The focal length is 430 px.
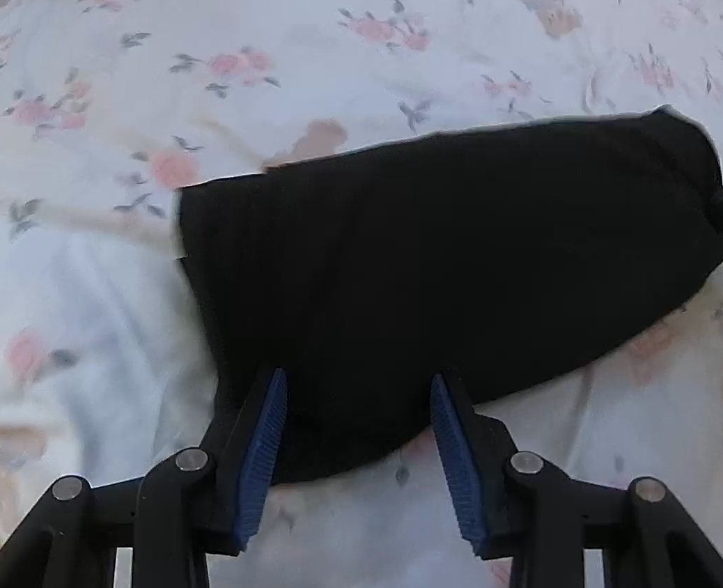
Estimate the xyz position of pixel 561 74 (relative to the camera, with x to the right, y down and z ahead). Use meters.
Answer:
(0.132, -0.142, 0.232)

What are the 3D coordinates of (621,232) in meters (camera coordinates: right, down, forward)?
(0.109, -0.025, 0.154)

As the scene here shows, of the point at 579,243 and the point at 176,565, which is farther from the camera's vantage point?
the point at 579,243

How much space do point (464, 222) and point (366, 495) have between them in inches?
4.18

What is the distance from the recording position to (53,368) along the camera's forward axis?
0.430 feet

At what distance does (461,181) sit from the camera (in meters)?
0.141

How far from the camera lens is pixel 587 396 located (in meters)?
0.174

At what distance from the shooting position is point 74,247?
15.1 centimetres

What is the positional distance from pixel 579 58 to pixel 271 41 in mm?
211

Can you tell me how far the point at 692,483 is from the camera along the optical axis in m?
0.173

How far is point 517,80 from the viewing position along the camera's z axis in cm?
22.2

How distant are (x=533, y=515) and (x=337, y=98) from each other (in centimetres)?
19.2

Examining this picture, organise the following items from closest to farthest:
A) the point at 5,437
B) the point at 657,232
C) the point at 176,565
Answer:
the point at 176,565, the point at 5,437, the point at 657,232

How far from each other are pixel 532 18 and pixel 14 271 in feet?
1.148

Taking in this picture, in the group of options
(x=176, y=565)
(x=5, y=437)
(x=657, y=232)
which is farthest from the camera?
(x=657, y=232)

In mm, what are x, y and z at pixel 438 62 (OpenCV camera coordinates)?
(44, -130, 215)

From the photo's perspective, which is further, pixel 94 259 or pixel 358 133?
pixel 358 133

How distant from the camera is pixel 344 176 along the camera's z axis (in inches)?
5.37

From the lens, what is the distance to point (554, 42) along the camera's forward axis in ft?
0.795

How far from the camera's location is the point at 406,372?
0.452 ft

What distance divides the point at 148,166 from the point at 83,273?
0.056 metres

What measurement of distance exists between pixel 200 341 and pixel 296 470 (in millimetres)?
61

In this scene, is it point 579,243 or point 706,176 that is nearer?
point 579,243
